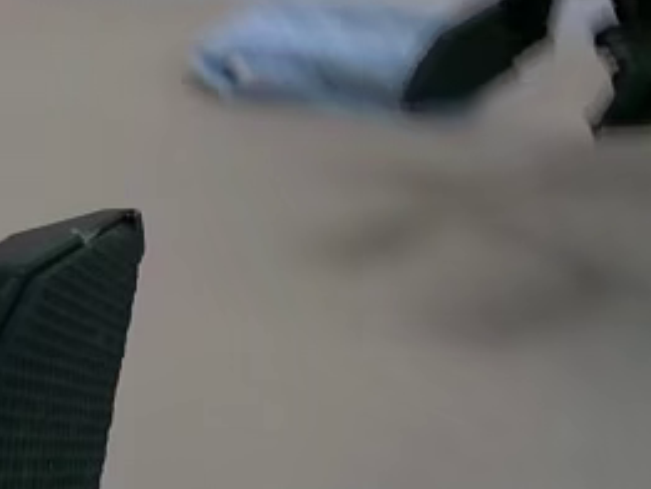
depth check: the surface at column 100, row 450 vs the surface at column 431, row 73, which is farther surface at column 431, row 73
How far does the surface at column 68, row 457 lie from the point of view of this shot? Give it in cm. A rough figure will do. 8
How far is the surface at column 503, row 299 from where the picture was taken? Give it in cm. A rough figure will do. 34
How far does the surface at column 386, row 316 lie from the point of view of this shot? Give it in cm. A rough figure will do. 33
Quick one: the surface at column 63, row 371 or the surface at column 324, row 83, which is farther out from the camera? surface at column 324, row 83
